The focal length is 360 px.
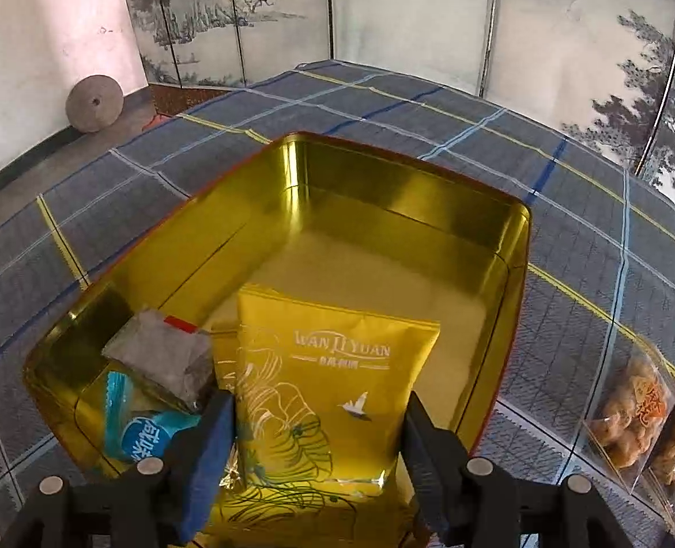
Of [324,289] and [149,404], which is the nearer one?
[149,404]

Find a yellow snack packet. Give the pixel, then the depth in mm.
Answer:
(326,365), 111 mm

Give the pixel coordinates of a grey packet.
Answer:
[164,354]

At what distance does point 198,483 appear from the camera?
6.8cm

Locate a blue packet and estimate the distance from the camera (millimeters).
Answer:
(136, 429), 114 millimeters

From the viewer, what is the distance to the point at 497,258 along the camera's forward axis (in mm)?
221

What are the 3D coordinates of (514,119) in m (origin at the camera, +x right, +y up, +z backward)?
(0.253, 0.223, -0.426)

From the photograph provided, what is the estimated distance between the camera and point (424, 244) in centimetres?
23.1

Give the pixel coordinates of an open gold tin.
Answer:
[378, 175]

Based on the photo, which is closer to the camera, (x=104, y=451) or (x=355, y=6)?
(x=104, y=451)

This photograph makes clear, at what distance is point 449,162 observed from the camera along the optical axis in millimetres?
315

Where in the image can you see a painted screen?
(407, 2)

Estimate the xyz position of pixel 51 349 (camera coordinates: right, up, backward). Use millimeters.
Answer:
(-132, -32, -122)

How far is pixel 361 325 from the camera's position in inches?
4.71

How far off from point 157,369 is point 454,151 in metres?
0.325

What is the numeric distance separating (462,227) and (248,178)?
0.144m

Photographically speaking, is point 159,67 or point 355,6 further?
point 159,67

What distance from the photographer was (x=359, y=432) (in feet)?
0.324

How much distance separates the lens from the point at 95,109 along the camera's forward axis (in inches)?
77.92

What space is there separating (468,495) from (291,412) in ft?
0.192

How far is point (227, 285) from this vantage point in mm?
205

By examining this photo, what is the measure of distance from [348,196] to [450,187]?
0.079 meters
